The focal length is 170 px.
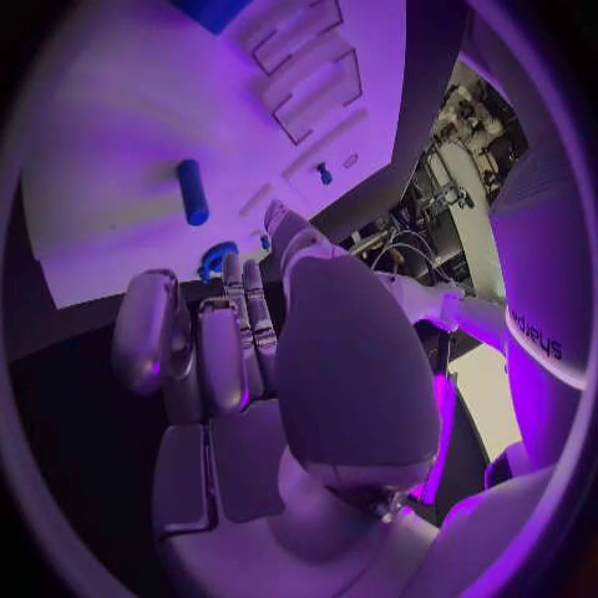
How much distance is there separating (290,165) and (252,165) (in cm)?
4.7

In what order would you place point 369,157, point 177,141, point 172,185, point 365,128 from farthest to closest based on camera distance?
point 369,157, point 365,128, point 172,185, point 177,141

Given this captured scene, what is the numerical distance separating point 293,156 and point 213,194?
3.49 inches

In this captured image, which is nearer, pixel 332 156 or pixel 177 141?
pixel 177 141

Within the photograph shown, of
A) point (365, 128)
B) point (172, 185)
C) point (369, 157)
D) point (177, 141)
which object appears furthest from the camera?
point (369, 157)

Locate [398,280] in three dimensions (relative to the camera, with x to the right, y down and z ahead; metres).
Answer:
(0.278, -0.038, 0.401)

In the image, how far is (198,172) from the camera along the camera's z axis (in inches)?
3.75

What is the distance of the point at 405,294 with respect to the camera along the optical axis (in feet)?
1.301

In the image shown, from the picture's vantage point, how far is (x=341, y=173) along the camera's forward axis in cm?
21.6

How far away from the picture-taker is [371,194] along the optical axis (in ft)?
1.198

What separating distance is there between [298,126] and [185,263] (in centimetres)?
21.3

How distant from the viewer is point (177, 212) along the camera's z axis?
13.2cm

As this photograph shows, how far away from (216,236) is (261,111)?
0.147m

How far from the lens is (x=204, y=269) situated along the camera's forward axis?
0.247 metres

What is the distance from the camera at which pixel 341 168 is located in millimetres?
203

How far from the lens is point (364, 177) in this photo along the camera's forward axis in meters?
0.263

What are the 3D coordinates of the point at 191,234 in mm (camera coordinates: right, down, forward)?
(-125, -62, 175)

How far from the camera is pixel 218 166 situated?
4.68 inches

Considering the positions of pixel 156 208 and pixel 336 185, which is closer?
pixel 156 208

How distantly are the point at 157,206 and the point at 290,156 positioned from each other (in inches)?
5.33

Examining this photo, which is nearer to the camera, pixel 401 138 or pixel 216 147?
pixel 216 147

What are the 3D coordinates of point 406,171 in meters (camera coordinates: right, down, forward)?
(0.278, -0.254, 0.316)

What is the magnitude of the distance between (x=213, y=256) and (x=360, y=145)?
240 millimetres
